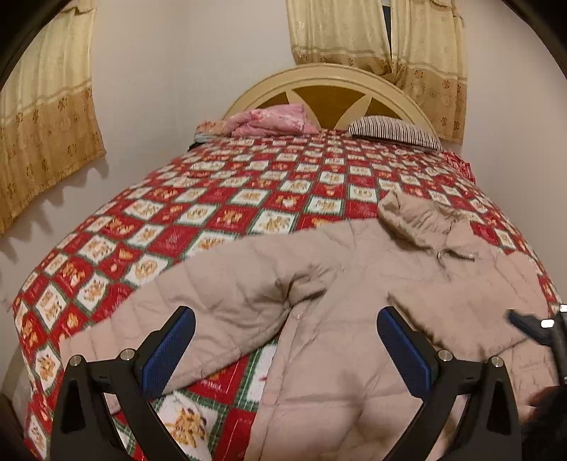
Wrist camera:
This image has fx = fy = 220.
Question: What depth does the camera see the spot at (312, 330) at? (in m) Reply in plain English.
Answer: It's about 0.213 metres away.

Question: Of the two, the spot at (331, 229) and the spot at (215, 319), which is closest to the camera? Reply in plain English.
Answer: The spot at (215, 319) is in front.

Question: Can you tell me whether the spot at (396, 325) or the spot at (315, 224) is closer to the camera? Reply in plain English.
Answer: The spot at (396, 325) is nearer the lens.

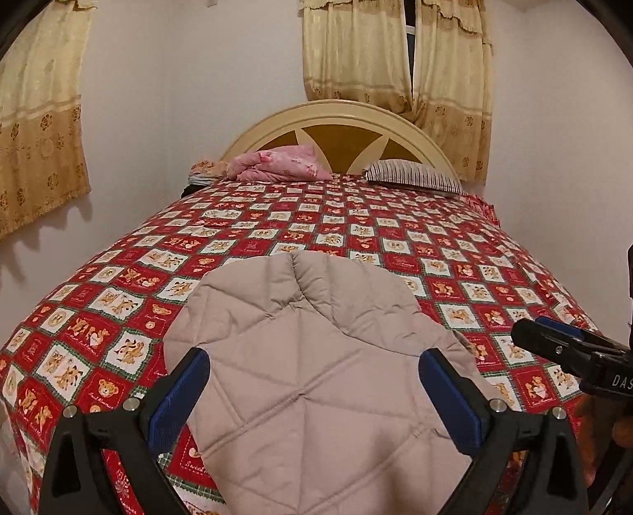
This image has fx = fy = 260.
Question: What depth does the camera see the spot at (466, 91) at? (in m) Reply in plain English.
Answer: It's about 1.363 metres away.

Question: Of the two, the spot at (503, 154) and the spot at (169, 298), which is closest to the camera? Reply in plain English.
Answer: The spot at (169, 298) is in front.

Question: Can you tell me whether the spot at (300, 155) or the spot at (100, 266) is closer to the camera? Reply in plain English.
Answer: The spot at (100, 266) is nearer the lens.

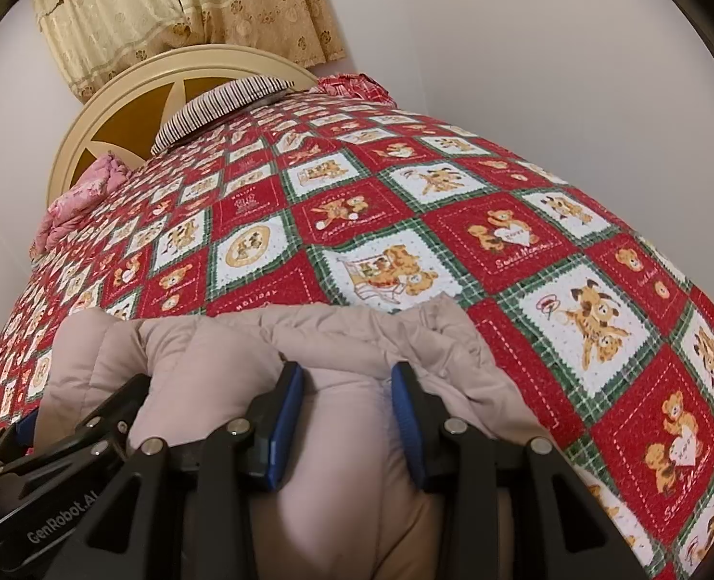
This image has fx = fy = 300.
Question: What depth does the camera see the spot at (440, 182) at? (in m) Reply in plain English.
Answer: It's about 0.262 metres away.

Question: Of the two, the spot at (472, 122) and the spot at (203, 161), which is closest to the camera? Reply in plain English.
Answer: The spot at (203, 161) is in front.

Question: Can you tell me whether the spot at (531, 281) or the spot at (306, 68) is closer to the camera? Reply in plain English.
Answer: The spot at (531, 281) is nearer the lens.

